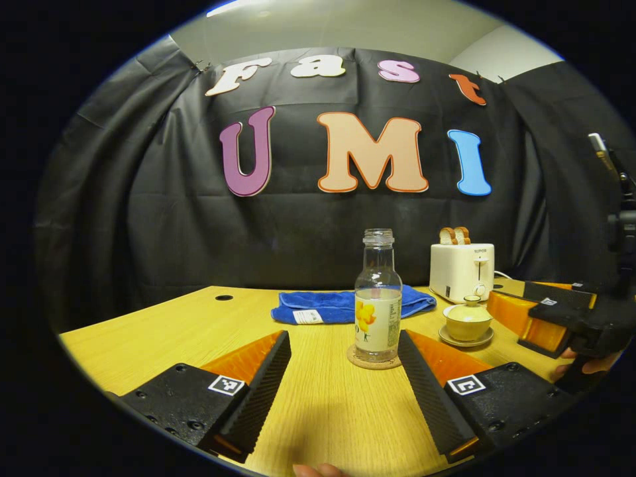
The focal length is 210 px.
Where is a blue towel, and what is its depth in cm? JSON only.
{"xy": [332, 303], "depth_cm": 44.4}
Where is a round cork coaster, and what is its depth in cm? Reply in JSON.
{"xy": [390, 363], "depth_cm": 22.9}
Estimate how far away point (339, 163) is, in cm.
58.5
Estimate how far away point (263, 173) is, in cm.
57.5
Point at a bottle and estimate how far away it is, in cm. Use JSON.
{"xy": [379, 285], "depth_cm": 23.5}
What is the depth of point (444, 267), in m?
0.485
